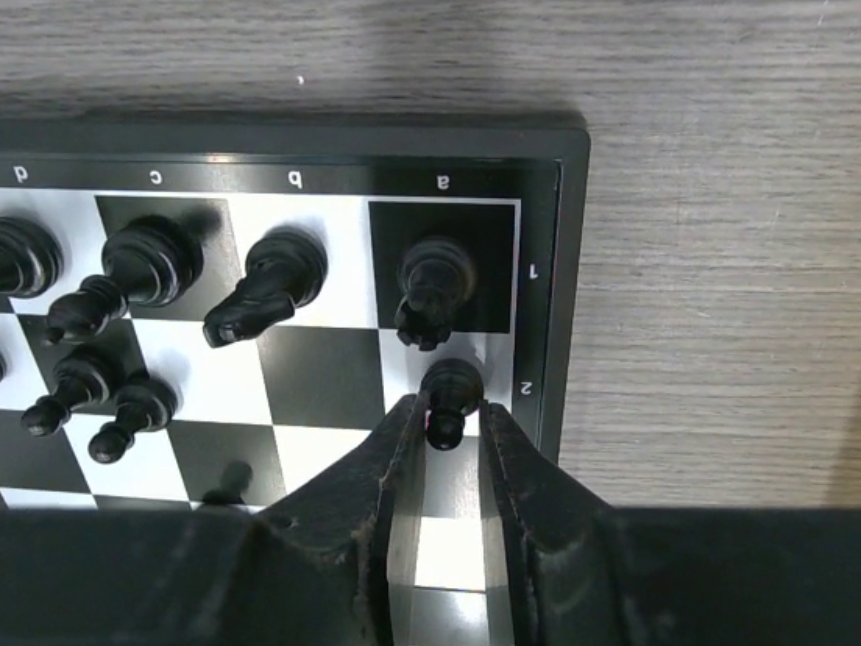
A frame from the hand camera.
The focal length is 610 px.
Question: State whether the board at [571, 280] lies to the right or left of the corner rook as seen in the image.
Answer: right

Question: Against the board at [571, 280], is the black pawn down or up in the picture?
Answer: down

Question: Which way does the black pawn have to go in the picture to reach the corner rook? Up or down?
Answer: up

